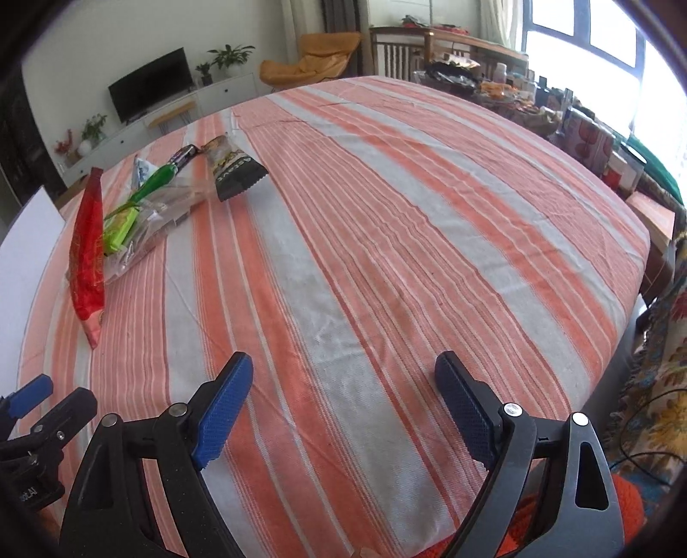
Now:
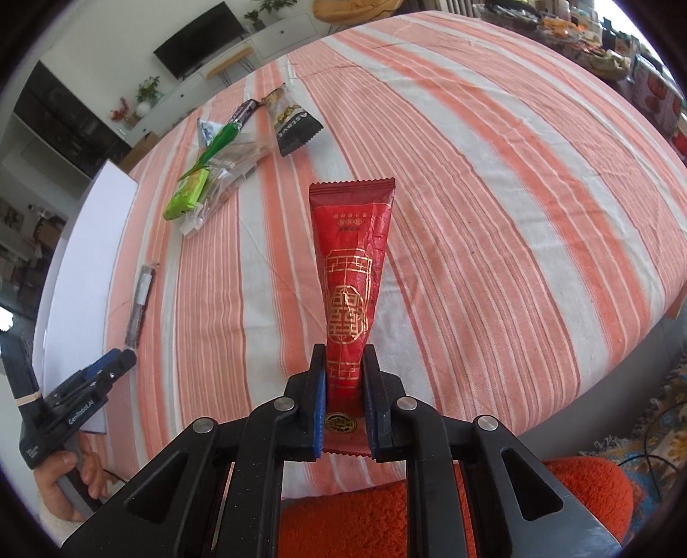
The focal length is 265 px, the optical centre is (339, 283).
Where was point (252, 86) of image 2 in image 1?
[193, 133]
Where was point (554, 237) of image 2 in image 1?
[518, 279]
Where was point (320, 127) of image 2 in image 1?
[264, 173]
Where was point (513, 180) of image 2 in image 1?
[469, 228]
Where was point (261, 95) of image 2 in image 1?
[201, 143]
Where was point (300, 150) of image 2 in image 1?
[239, 199]
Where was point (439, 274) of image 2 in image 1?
[408, 331]
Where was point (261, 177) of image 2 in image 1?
[194, 225]
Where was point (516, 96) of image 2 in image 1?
[461, 152]
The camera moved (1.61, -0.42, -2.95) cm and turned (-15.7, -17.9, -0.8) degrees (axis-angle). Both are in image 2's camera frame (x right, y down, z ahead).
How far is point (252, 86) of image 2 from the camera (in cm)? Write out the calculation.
Match in image 1: (193, 133)
Lens distortion: too large to triangulate
Depth ≈ 38.4 cm
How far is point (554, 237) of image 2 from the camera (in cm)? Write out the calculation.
Match in image 1: (518, 279)
Lens distortion: too large to triangulate
Depth ≈ 12.3 cm
